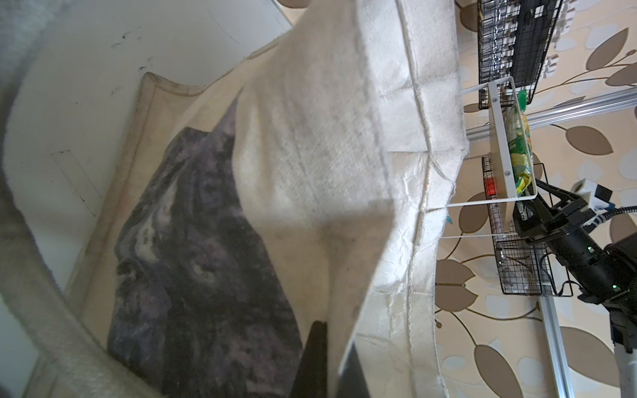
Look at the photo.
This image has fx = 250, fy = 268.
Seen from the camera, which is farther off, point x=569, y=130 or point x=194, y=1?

point x=569, y=130

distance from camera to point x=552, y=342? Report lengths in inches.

23.3

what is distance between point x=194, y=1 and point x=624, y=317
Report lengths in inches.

30.1

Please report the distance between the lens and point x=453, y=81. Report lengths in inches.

7.0

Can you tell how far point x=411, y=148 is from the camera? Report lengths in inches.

8.9

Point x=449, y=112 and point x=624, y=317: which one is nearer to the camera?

point x=449, y=112

